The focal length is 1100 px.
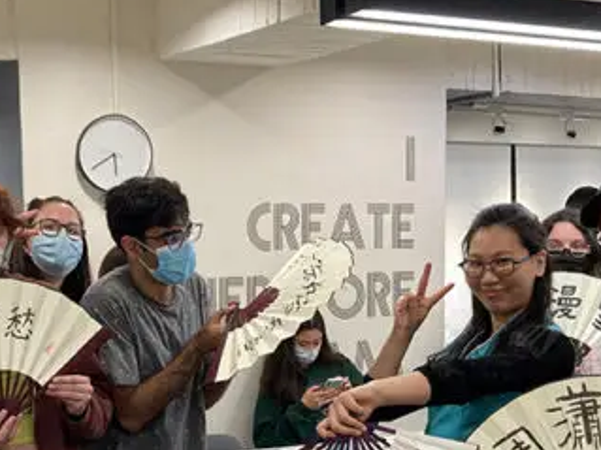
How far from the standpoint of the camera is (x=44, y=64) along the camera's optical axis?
5.25m

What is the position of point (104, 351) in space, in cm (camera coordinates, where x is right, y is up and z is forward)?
(-46, -30, 256)

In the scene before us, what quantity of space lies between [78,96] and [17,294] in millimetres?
3258

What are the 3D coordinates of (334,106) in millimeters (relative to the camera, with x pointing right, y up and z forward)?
(177, 634, 6053)

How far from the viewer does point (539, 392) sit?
201 centimetres

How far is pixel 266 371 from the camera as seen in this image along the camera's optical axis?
5509 millimetres

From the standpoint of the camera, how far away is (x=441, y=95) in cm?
644

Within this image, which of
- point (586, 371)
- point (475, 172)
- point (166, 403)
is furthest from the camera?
point (475, 172)

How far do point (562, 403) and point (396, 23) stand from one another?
6.34 feet

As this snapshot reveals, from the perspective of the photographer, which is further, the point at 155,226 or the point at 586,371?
the point at 155,226

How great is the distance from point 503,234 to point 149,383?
34.5 inches

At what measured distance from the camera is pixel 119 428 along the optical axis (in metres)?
2.61

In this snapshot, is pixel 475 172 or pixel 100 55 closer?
pixel 100 55

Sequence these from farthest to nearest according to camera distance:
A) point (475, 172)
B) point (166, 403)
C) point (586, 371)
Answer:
point (475, 172)
point (166, 403)
point (586, 371)

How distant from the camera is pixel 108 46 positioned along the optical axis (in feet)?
17.8

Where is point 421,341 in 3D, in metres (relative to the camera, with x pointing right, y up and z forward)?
(0.68, -0.67, 6.30)

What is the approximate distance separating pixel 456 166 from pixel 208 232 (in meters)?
2.39

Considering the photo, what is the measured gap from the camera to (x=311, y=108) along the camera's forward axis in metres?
5.97

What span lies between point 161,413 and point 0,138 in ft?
10.2

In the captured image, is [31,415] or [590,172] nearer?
[31,415]

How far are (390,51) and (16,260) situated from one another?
3952mm

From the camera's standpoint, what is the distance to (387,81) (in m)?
6.23

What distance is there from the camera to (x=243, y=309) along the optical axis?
2.66m
